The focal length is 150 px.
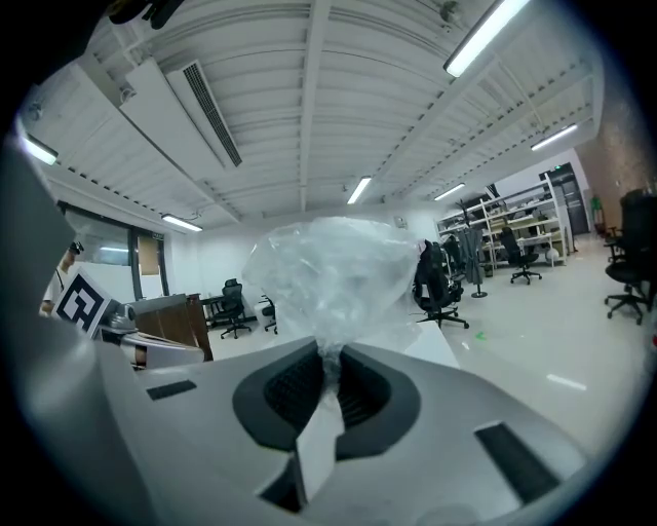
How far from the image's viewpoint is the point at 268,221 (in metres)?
3.953

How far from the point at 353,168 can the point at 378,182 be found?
0.710 meters

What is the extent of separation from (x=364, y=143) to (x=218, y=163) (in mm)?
2152

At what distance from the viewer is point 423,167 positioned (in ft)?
9.669

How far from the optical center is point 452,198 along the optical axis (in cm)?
400.7

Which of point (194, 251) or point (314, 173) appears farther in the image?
point (194, 251)

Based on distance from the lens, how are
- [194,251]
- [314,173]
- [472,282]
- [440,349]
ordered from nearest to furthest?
[440,349] < [472,282] < [314,173] < [194,251]

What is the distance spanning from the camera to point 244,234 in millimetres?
3820

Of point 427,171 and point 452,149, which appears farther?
point 427,171

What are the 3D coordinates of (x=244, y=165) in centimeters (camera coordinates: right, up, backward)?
(-136.6, 151.4, -204.5)

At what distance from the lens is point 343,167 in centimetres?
272.2

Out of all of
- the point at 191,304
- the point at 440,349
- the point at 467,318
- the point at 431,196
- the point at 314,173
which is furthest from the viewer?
the point at 431,196

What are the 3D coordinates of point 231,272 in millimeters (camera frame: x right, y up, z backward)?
(-2625, -307, -3675)

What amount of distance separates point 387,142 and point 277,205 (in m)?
2.893

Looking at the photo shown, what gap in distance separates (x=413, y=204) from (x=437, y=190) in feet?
2.983

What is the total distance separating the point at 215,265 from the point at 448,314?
16.637 ft

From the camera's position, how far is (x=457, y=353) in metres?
1.061

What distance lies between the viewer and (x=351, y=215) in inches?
166.66

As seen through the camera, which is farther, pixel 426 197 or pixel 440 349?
pixel 426 197

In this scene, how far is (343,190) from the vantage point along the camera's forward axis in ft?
9.986

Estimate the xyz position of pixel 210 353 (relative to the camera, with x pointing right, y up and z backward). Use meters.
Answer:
(-1.251, -0.969, -1.230)

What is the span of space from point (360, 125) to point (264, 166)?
1.621 meters

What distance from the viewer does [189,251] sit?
346.6 centimetres
